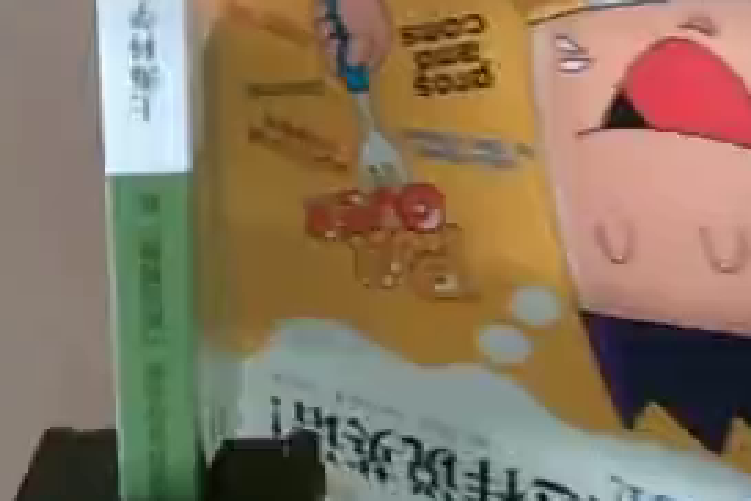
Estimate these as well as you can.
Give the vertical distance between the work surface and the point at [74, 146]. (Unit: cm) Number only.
0

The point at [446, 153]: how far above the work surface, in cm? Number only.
3

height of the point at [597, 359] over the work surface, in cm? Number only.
3

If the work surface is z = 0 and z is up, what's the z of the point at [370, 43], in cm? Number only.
3

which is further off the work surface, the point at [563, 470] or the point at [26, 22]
point at [563, 470]

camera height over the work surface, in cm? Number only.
23

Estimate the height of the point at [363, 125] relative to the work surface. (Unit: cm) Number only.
3

